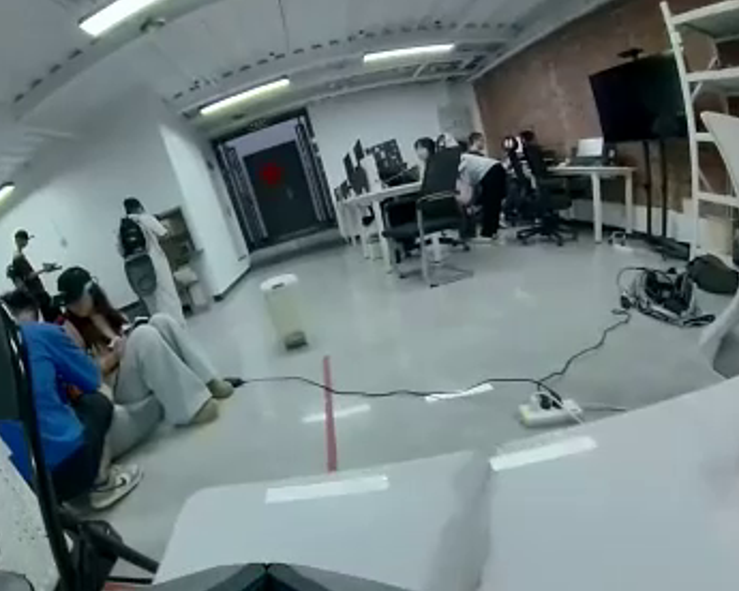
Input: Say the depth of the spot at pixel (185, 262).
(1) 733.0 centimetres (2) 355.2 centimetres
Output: (2)
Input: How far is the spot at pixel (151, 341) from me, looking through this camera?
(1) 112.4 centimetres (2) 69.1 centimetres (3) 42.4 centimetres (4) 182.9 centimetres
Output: (1)
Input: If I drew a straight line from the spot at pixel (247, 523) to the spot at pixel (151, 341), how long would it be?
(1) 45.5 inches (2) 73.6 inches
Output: (1)
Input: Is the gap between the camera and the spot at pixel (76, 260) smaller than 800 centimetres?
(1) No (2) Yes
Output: (2)
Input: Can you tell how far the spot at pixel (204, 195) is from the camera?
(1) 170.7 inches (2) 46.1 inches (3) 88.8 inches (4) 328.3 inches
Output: (1)
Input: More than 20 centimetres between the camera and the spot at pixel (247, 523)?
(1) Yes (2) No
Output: (1)
